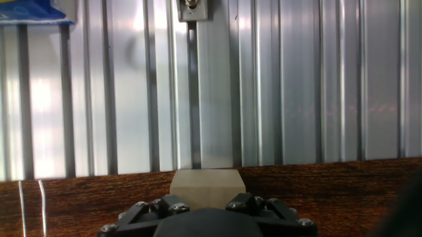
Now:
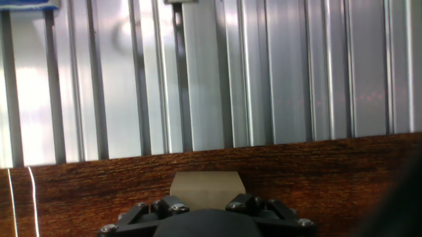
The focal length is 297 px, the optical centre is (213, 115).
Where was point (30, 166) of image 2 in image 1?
[41, 179]
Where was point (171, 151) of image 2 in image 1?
[179, 168]
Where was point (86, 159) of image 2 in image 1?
[96, 174]
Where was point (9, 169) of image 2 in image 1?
[20, 181]
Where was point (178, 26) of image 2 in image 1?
[191, 43]
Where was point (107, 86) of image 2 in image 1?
[119, 101]
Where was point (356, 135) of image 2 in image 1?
[366, 157]
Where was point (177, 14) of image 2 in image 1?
[191, 31]
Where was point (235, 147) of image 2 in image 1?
[243, 165]
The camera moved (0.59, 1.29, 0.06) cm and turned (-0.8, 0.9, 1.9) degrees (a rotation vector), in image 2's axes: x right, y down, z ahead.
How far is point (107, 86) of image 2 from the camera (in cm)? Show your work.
Same point in image 1: (119, 101)
Lens distortion: small
Corrected for the turn = (119, 101) rotated by (0.8, -0.9, -1.9) degrees = (113, 100)
Parallax in y = 100 − 86 = 14 px
Pixels from centre = 100 − 115 = -15 px
Depth = (focal length × move down − pixels from centre × move ahead) ÷ parallax = (297 × 1.29 − (-15) × 0.06) ÷ 14 = (383.13 − (-0.9)) ÷ 14 = 384.03 ÷ 14 = 27.4 cm
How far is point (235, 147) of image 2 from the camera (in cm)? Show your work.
Same point in image 1: (243, 165)
Lens distortion: small
Corrected for the turn = (243, 165) rotated by (0.8, -0.9, -1.9) degrees = (240, 160)
Parallax in y = 160 − 147 = 13 px
Pixels from centre = 160 − 115 = 45 px
Depth = (focal length × move down − pixels from centre × move ahead) ÷ parallax = (297 × 1.29 − 45 × 0.06) ÷ 13 = (383.13 − 2.7) ÷ 13 = 380.43 ÷ 13 = 29.3 cm
